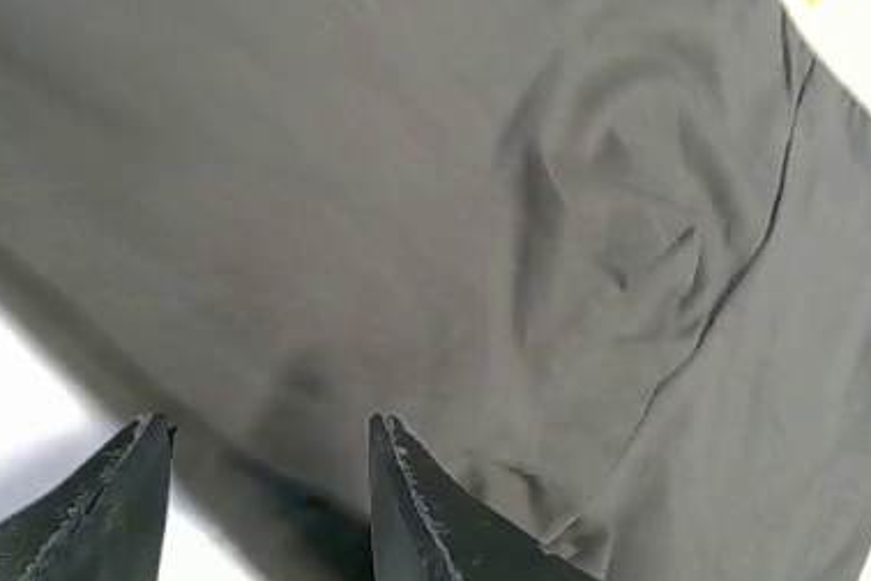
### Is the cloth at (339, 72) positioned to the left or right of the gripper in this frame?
right

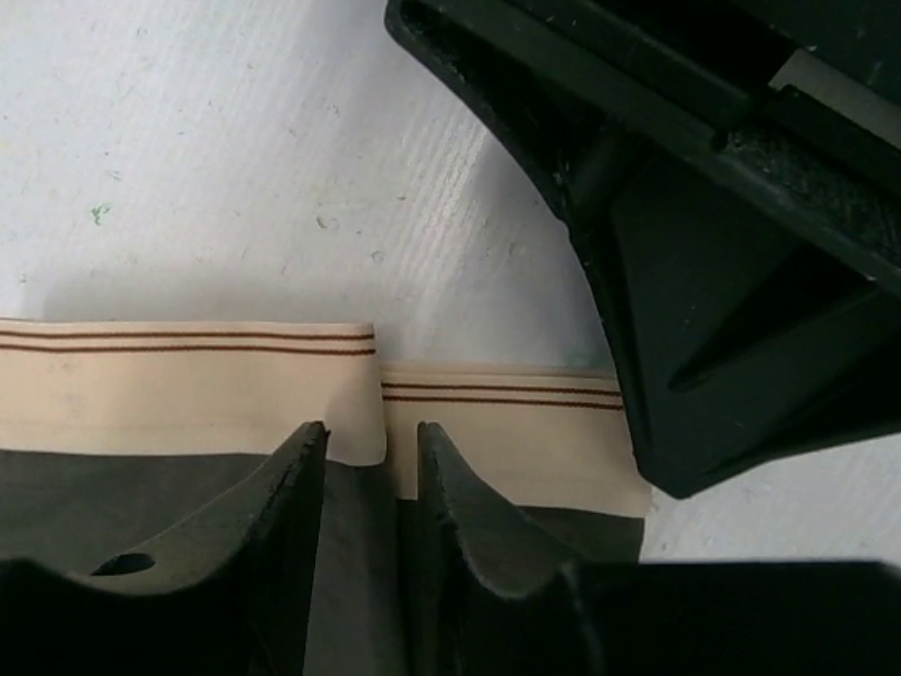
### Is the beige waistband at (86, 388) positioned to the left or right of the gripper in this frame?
left

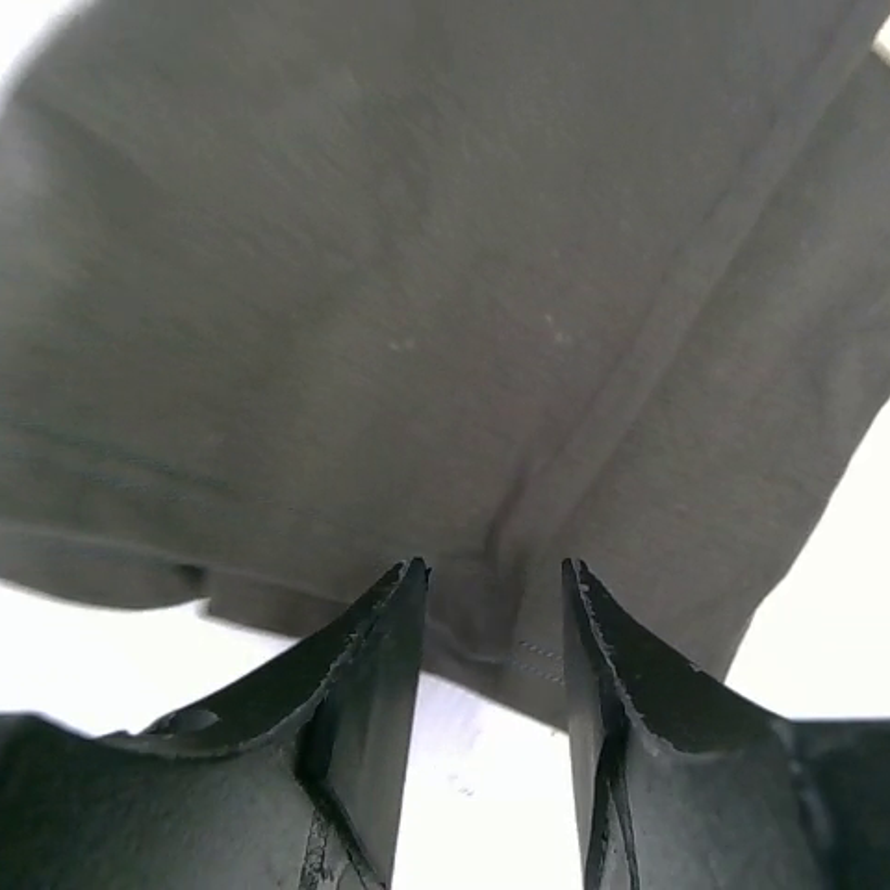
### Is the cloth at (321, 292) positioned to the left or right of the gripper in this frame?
left

